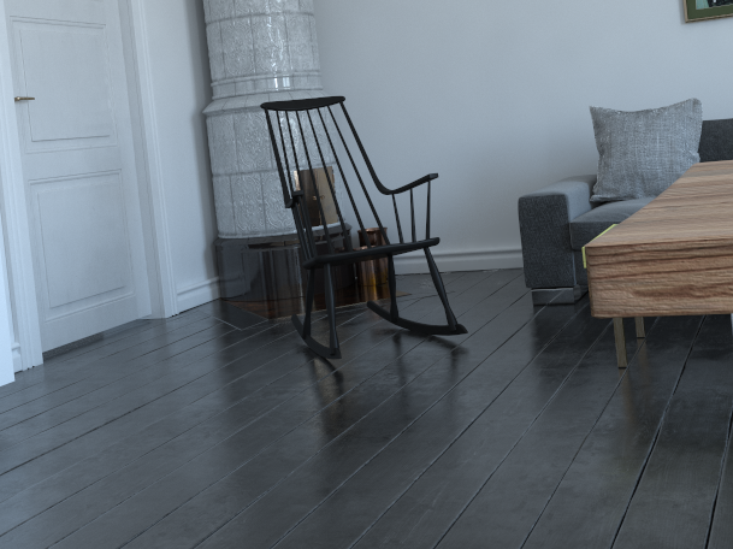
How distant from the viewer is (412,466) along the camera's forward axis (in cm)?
269

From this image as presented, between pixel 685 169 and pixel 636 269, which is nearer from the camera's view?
pixel 636 269

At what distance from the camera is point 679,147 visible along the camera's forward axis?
476 centimetres

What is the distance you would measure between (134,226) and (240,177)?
0.62m

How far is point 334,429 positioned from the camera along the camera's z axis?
3105 mm

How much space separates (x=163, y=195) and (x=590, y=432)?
3254 mm

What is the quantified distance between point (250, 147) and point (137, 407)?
7.33 ft

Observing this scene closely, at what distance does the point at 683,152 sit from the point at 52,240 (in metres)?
2.87

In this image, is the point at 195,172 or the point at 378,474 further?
the point at 195,172

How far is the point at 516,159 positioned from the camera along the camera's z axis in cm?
573

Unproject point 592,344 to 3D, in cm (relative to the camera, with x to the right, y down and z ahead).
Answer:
(80, 25, 376)

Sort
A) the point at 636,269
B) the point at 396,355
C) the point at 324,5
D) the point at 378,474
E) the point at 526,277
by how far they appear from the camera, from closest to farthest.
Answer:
1. the point at 636,269
2. the point at 378,474
3. the point at 396,355
4. the point at 526,277
5. the point at 324,5

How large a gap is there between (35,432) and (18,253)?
1.25 m

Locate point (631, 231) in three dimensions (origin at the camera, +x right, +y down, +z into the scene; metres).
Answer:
(0.24, -0.04, 0.96)

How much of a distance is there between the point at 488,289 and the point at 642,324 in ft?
4.93

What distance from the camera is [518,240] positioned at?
5.80m

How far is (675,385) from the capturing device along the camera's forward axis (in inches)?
123

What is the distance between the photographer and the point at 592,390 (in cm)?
317

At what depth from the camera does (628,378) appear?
3257mm

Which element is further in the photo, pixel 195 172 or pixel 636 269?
pixel 195 172

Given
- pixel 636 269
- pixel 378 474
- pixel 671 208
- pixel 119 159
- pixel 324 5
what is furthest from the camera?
pixel 324 5

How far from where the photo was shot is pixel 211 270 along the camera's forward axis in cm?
593

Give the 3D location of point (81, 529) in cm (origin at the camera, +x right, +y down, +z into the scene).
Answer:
(-65, 57, 254)
